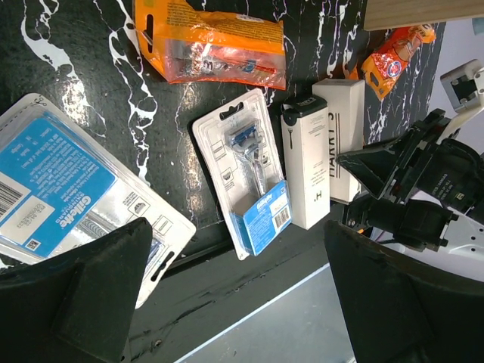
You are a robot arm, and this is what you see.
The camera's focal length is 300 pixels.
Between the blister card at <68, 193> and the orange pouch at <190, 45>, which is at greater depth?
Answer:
The orange pouch
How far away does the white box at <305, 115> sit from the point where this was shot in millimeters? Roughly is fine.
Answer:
About 352 millimetres
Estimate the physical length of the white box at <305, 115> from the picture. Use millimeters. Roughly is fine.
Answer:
About 182 millimetres
